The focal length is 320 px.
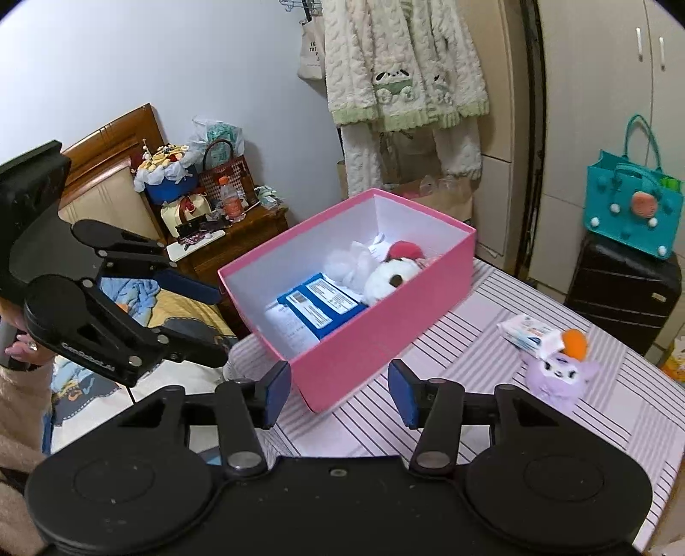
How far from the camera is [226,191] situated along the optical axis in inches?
40.58

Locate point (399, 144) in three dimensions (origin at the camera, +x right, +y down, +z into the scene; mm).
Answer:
(290, -715, 1353)

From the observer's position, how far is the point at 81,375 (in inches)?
30.50

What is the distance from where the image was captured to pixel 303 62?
112.9cm

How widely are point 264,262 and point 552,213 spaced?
3.241 ft

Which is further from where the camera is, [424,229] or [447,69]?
[447,69]

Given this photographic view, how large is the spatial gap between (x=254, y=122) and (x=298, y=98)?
239 millimetres

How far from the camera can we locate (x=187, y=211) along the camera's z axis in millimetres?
1063

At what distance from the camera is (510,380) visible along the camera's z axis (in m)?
0.331

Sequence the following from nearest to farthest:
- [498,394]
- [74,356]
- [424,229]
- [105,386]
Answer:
[498,394] < [74,356] < [424,229] < [105,386]

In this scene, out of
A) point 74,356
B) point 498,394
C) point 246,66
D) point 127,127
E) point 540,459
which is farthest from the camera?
point 246,66

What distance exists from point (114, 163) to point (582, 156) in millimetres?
1644

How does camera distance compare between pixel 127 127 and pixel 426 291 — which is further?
pixel 127 127

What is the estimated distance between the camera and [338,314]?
42.9cm

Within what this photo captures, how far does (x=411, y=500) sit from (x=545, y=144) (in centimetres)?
111.5

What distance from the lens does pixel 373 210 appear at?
1.734 feet

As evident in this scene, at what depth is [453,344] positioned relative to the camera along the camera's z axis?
0.389 metres

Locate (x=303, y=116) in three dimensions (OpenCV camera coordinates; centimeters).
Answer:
(-16.0, -85.0, 132.1)

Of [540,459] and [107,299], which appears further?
[107,299]

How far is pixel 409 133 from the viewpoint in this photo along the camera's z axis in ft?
4.134

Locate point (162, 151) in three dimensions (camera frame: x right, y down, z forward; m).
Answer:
(-0.653, -0.545, 0.970)

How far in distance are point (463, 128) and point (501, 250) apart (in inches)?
22.60

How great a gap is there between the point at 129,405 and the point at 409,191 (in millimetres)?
1207
